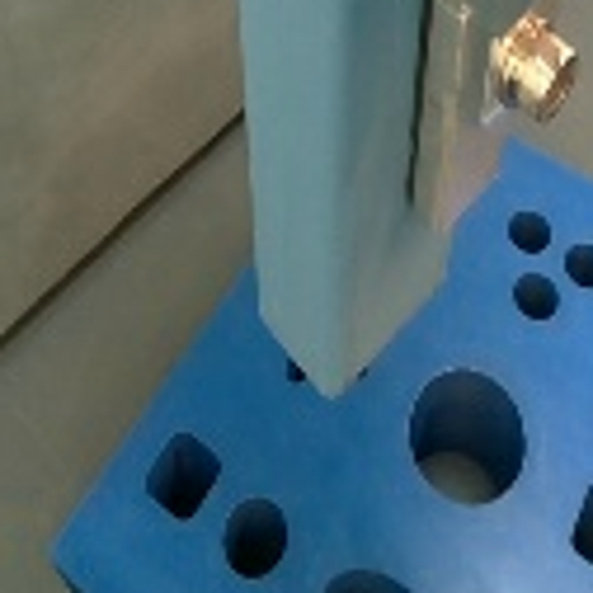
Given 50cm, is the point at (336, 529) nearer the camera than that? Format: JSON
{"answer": true}
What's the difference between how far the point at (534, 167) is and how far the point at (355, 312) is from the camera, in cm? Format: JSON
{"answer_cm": 18.1}
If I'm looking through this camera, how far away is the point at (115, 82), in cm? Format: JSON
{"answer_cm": 38.5}
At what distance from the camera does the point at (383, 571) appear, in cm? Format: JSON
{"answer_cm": 25.1}
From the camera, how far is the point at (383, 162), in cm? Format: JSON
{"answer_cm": 13.1}
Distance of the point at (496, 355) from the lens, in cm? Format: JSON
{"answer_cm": 28.8}
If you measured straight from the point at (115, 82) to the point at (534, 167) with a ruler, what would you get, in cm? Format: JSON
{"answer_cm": 21.3}
